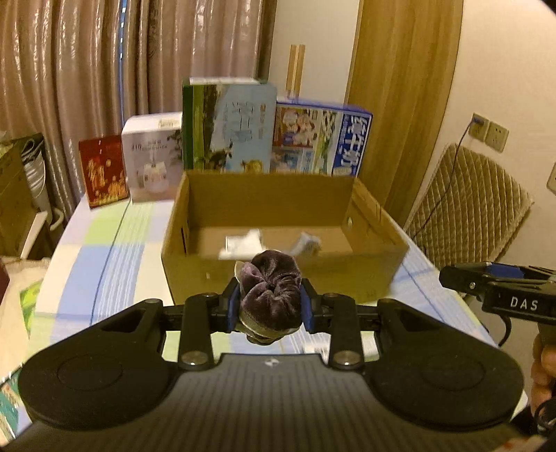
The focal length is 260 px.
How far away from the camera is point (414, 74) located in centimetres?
68.4

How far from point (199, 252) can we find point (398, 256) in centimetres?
33.9

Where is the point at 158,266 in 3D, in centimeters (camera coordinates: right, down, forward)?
(-19.9, 8.2, 42.5)

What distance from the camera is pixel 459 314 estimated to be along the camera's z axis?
15.09 inches

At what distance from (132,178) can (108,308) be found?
0.304 meters

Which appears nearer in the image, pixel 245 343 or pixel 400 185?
pixel 245 343

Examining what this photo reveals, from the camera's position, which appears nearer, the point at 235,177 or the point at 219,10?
the point at 235,177

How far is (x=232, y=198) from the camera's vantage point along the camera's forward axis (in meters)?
0.486

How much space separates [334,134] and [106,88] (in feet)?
4.087

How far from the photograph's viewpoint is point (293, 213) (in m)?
0.527

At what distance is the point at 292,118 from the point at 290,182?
0.694ft

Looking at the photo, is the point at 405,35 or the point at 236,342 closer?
the point at 236,342

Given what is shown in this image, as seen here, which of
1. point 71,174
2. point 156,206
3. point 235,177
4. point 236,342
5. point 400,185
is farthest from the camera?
point 71,174

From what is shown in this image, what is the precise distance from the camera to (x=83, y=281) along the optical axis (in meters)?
0.363

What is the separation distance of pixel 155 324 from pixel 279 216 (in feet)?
1.494

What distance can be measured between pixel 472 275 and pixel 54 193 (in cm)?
185.2

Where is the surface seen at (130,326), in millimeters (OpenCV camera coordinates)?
(-50, 38, 77)

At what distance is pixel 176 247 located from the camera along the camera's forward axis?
33.7 cm

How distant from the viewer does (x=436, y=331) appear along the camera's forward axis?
2.49 inches

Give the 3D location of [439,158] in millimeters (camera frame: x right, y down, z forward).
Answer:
(655, -240, 834)

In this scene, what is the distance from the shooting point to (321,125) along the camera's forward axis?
619 millimetres

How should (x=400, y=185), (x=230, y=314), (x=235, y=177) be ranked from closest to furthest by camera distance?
(x=230, y=314) < (x=235, y=177) < (x=400, y=185)

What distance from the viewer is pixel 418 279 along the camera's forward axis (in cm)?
46.0
